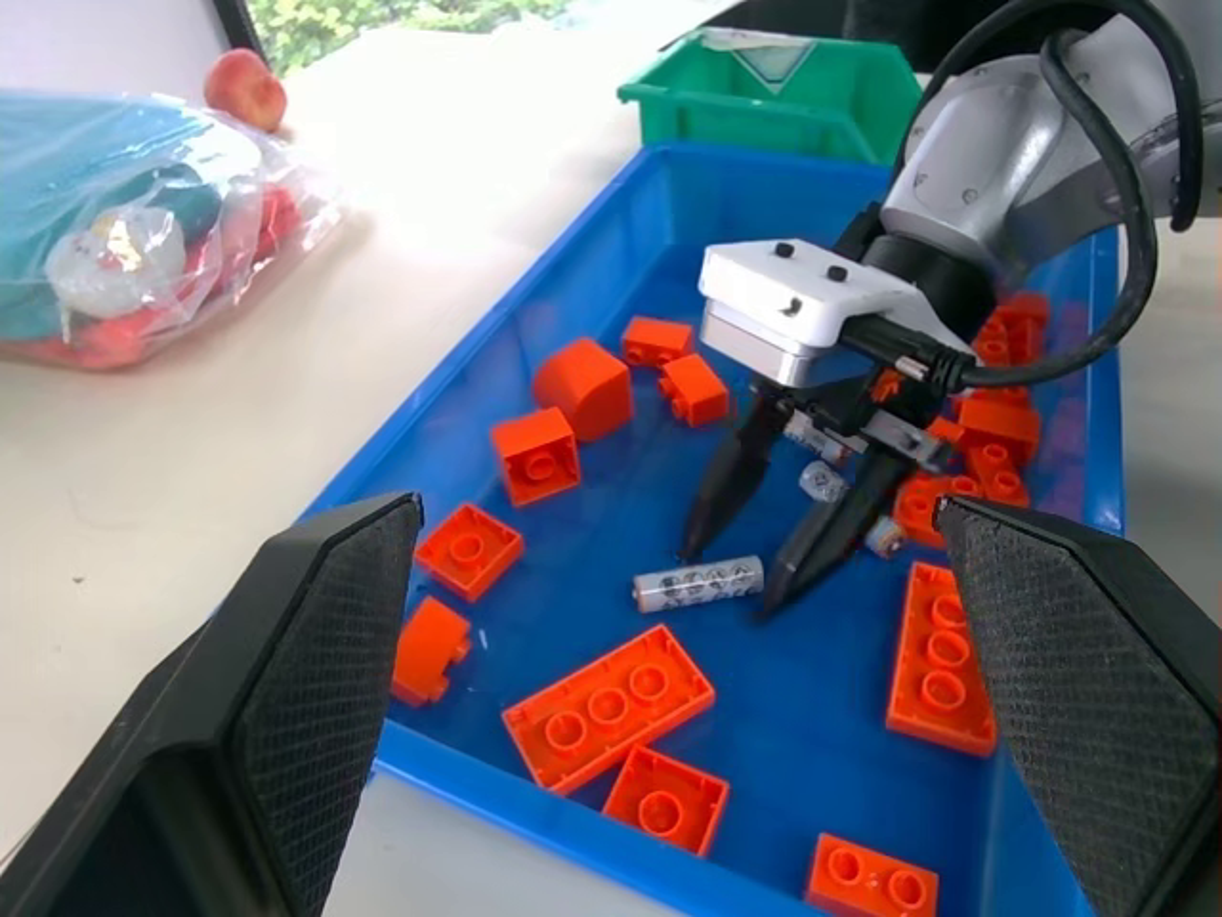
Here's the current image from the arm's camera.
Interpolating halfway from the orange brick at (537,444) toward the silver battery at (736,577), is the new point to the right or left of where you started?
right
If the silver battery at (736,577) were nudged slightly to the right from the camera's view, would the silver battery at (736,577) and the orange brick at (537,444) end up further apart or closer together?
further apart
